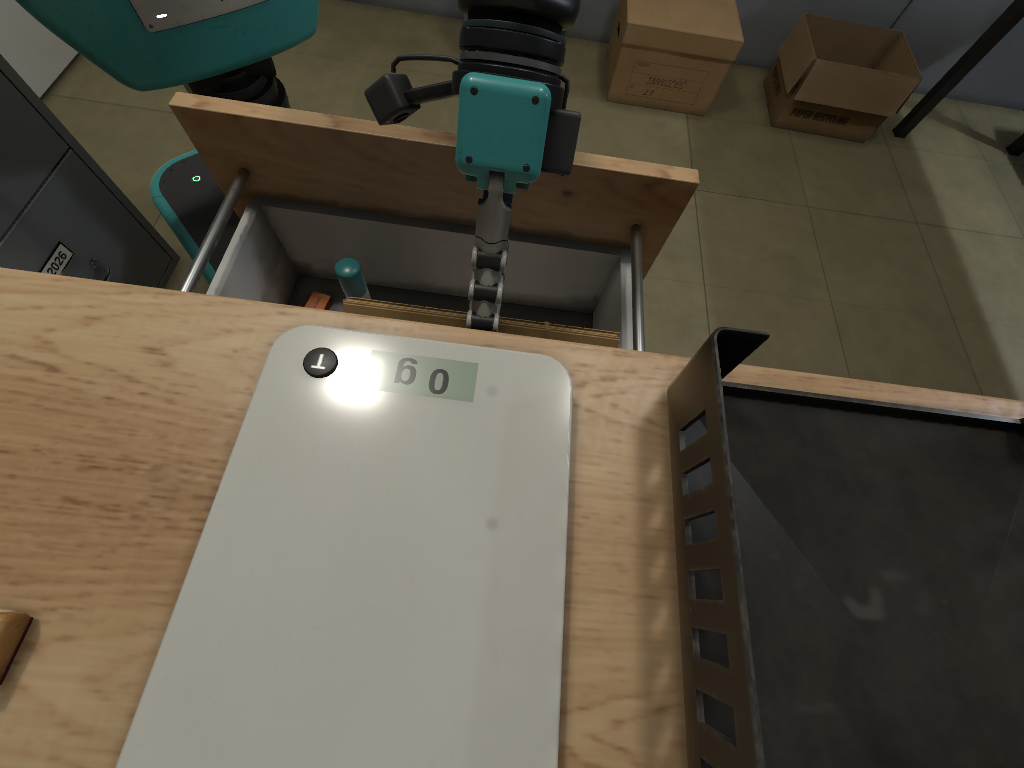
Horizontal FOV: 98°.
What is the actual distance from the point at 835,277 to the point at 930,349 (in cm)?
33.4

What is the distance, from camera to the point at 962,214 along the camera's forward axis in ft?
5.20

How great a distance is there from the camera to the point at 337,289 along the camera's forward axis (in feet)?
1.79

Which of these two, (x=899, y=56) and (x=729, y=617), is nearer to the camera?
(x=729, y=617)

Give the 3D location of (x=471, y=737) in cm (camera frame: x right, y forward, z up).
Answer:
(-1.7, 18.1, -14.4)

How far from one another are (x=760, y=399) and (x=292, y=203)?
0.46 meters

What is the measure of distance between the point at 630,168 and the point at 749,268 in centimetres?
119.7

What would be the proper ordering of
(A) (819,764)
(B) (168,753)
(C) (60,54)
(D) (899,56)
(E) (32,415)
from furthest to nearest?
(D) (899,56), (C) (60,54), (E) (32,415), (A) (819,764), (B) (168,753)

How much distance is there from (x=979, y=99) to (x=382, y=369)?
287.9 cm

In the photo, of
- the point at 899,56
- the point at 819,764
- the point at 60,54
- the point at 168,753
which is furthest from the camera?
the point at 899,56

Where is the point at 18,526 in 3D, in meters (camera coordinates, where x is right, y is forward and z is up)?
(-0.237, 0.212, -0.068)

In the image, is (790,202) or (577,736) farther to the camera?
(790,202)

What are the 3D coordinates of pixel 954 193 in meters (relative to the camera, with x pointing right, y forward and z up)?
(1.628, 1.627, 0.701)

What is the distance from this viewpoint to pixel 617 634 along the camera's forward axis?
0.712 feet

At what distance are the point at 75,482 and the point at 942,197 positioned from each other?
237.8 centimetres

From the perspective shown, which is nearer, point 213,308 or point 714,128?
point 213,308

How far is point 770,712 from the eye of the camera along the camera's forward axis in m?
0.21

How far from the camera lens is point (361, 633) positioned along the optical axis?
0.630ft

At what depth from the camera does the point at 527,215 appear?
0.44 m

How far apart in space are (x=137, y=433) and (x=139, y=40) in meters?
0.67

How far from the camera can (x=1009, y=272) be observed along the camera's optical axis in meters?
1.49

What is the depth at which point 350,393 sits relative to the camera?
0.775ft

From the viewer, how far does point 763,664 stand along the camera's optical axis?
21.4 centimetres
